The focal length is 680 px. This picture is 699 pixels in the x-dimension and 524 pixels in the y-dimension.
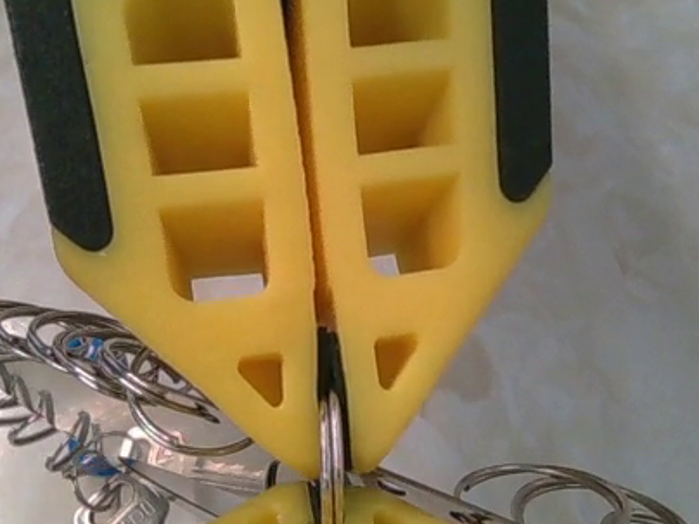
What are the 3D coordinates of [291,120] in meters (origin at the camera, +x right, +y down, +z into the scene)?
(-0.006, -0.014, 0.068)

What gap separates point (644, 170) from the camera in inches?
10.85

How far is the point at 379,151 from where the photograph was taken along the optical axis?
82 mm

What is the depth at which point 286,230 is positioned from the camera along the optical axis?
70 millimetres

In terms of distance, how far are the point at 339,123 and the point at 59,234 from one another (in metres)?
0.030

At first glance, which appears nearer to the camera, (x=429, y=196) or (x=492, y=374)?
(x=429, y=196)

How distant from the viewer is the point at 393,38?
0.263ft

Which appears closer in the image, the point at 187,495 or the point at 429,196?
the point at 429,196

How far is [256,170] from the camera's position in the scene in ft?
0.224

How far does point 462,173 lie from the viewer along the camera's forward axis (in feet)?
0.237

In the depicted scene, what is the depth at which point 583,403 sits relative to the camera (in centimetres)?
22.5

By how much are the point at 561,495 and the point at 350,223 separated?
0.171 m

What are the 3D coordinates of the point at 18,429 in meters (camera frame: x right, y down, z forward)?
(-0.102, 0.052, 0.204)

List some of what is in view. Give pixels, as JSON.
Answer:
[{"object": "keyring", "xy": [329, 445]}]

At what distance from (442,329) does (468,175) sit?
1.7 centimetres

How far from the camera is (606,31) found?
1.034ft

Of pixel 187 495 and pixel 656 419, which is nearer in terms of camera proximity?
pixel 187 495

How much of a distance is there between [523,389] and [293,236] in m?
0.174
